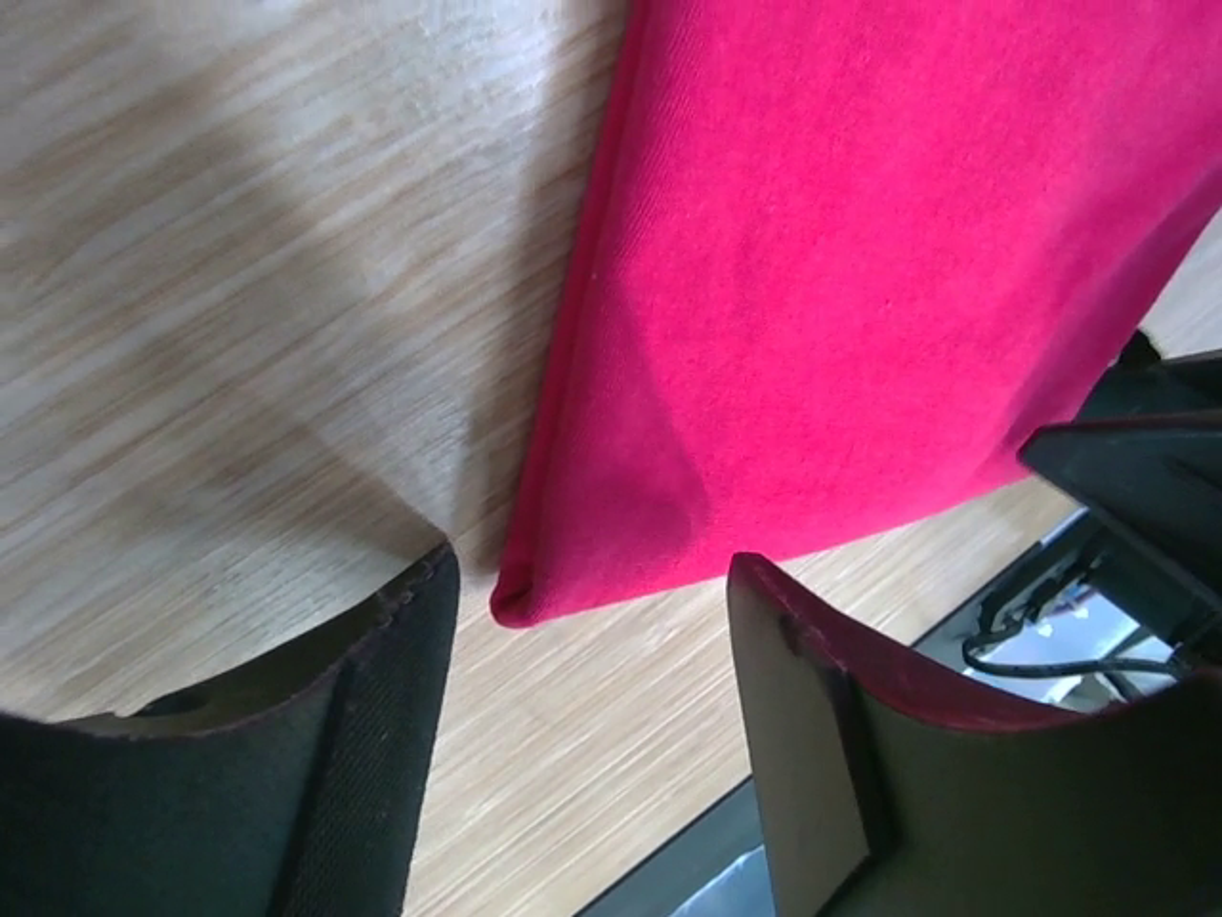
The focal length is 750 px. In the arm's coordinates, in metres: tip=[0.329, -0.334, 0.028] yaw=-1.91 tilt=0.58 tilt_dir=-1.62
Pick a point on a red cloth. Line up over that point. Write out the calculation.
Red cloth: pixel (881, 230)
Spot straight below the gripper: (596, 554)
Offset right in the picture ≈ 0.062 m
Offset up in the picture ≈ 0.054 m
Picture right, in the arm's axes = (cos(yaw), sin(yaw)) = (cos(-1.91), sin(-1.91)) = (-0.333, -0.943)
Picture up, in the arm's axes = (-sin(yaw), cos(yaw)) = (0.943, -0.333)
Move = offset right · picture right + offset up · picture up = 0.062 · (-0.333, -0.943) + 0.054 · (0.943, -0.333) = (0.030, -0.076) m
New position = tip + move = (0.329, -0.334) + (0.030, -0.076) = (0.359, -0.410) m
Length of the move = √(0.030² + (-0.076)²) = 0.082 m
Lined up before the move (within 0.02 m)? 0.082 ≥ 0.02, so no
